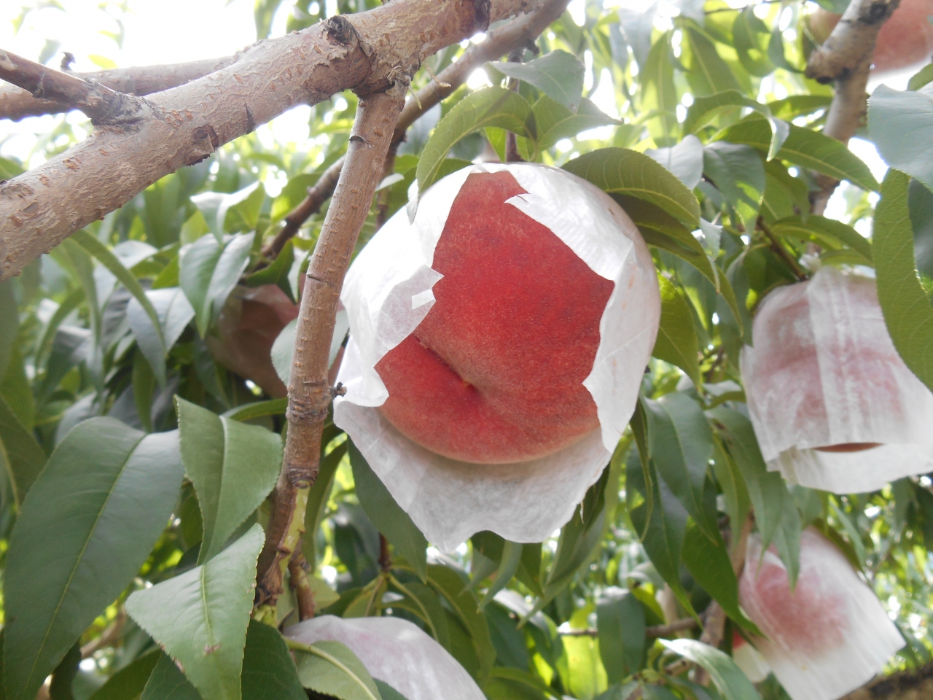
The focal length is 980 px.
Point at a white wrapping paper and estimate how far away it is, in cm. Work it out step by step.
Location: (410, 300)
Opposite edges: (432, 542), (563, 172)
Span in the image = sqrt((563 - 432)**2 + (542 - 172)**2) = 393 px
Real span ~ 11.3 cm
Depth = focal length * real span / span in the image = 980 * 11.3 / 393 = 28.2 cm
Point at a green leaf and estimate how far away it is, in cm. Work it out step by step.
Location: (659, 526)
Opposite edges: (633, 452), (692, 616)
Span in the image = sqrt((692 - 633)**2 + (616 - 452)**2) = 174 px
Real span ~ 7.3 cm
Depth = focal length * real span / span in the image = 980 * 7.3 / 174 = 41.1 cm
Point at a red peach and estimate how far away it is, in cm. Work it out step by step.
Location: (499, 336)
Opposite edges: (479, 462), (516, 182)
Span in the image = sqrt((516 - 479)**2 + (462 - 182)**2) = 282 px
Real span ~ 8.1 cm
Depth = focal length * real span / span in the image = 980 * 8.1 / 282 = 28.1 cm
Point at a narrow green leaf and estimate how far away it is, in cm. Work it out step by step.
Location: (227, 469)
Opposite edges: (219, 415), (223, 546)
Span in the image = sqrt((223 - 219)**2 + (546 - 415)**2) = 131 px
Real span ~ 3.8 cm
Depth = focal length * real span / span in the image = 980 * 3.8 / 131 = 28.4 cm
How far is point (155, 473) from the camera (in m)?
0.309
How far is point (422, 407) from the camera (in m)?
0.296
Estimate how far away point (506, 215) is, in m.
0.278
